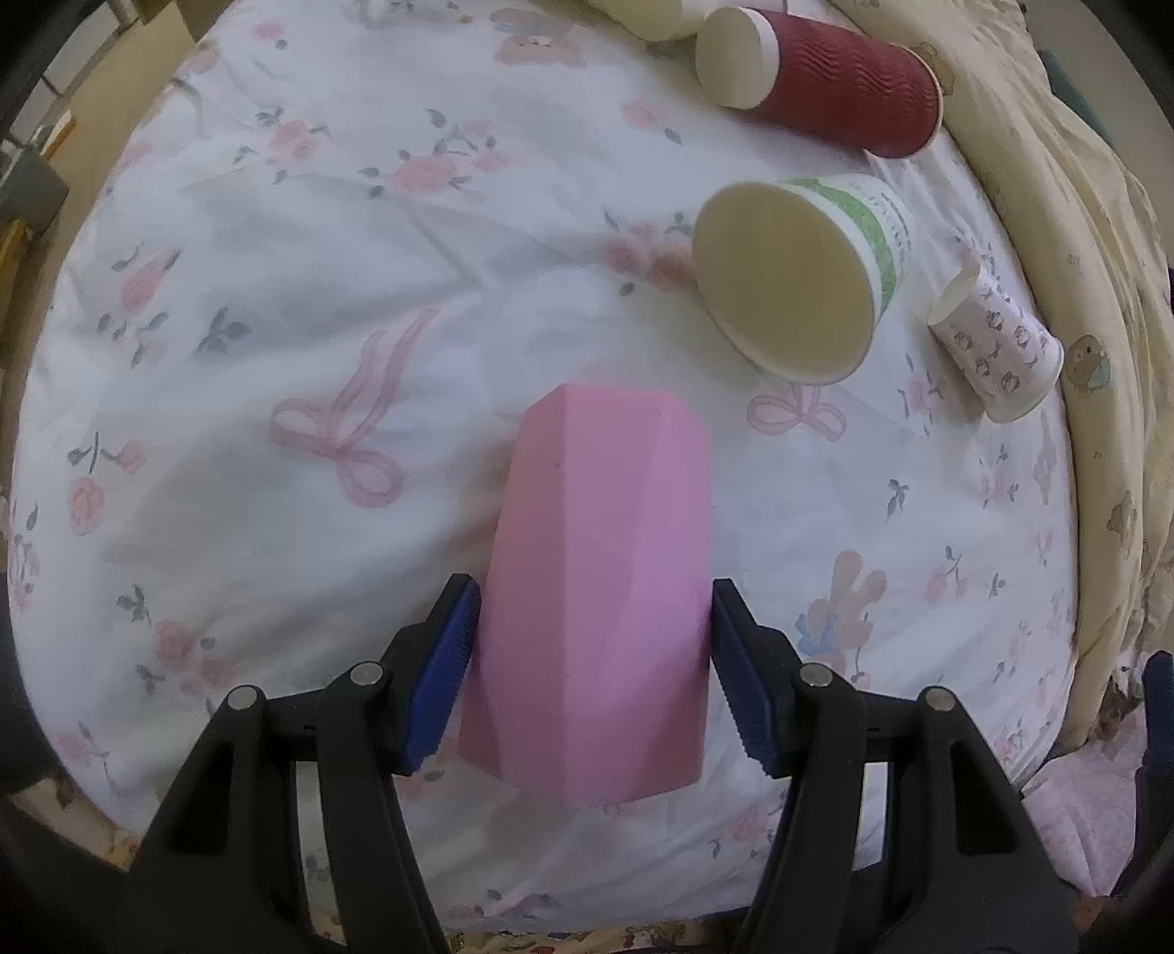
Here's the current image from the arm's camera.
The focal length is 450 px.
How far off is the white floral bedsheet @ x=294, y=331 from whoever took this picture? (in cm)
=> 11.8 cm
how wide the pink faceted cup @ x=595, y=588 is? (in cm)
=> 5.5 cm
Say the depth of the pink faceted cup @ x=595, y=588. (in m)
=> 0.093 m
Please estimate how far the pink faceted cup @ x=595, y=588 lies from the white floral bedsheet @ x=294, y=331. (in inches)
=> 4.8 in
